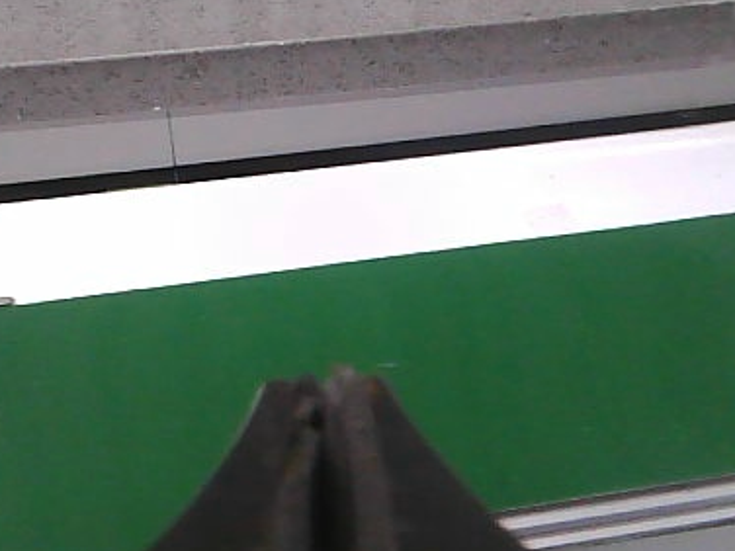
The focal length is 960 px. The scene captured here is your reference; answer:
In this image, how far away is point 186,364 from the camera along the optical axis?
1.303 ft

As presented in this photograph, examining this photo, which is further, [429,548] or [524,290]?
[524,290]

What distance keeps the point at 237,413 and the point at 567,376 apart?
0.13 meters

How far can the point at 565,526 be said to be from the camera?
0.35 m

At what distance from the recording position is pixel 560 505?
34.3 centimetres

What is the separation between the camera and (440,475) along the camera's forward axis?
0.09 metres

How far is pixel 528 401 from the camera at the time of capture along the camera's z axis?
38.1cm

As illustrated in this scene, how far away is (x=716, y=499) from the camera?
1.157ft

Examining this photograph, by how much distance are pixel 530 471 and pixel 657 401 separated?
64 millimetres

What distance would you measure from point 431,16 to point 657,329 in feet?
0.92

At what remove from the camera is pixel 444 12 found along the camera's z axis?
2.006 ft

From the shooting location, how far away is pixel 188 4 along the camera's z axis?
626 millimetres

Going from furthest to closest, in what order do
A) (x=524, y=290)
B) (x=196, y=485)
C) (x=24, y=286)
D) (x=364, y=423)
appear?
(x=24, y=286), (x=524, y=290), (x=196, y=485), (x=364, y=423)

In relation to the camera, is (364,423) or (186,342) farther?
(186,342)

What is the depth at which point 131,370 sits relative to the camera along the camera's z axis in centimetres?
39.5

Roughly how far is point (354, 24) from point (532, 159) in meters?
0.15

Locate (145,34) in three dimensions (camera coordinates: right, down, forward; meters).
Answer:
(-0.139, -0.151, 0.587)

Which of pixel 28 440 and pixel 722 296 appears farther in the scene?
pixel 722 296

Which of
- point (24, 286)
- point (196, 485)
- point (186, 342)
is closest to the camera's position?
point (196, 485)

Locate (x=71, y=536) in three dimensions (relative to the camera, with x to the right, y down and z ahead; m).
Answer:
(-0.101, 0.089, 0.330)

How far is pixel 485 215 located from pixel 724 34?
0.665 ft

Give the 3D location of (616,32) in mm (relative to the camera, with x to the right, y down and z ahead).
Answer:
(159, -156, 617)

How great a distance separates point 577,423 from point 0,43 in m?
0.42
